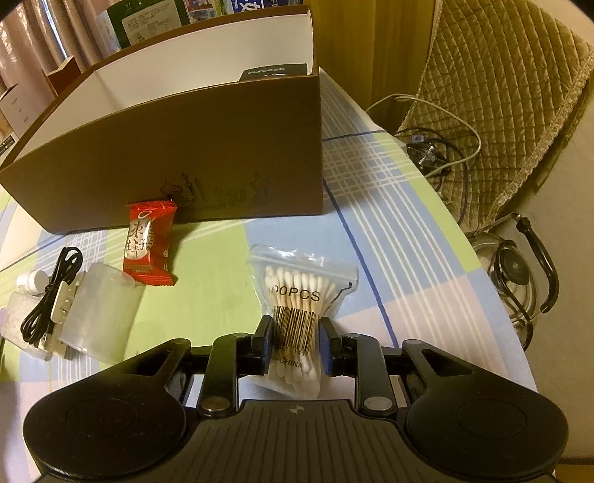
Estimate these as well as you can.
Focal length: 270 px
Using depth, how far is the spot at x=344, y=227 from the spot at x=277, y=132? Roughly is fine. about 92 millimeters
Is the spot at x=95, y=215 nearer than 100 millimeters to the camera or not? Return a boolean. false
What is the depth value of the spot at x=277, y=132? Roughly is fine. about 147 millimeters
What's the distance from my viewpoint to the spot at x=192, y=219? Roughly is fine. about 224 millimeters
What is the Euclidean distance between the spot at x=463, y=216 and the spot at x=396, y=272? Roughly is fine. about 529 millimeters
